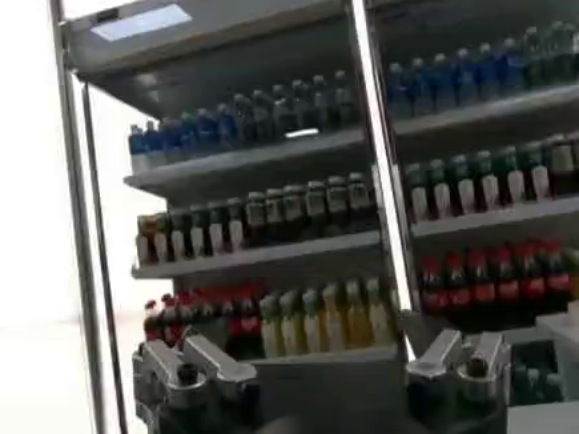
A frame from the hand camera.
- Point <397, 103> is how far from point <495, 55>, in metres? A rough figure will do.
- 0.35 m
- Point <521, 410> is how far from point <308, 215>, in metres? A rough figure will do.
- 0.98 m
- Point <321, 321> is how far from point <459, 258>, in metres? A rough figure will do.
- 0.48 m
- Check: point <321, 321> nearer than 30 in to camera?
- nope
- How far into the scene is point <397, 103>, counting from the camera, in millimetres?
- 1440 mm
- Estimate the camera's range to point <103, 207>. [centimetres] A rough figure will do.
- 232 cm
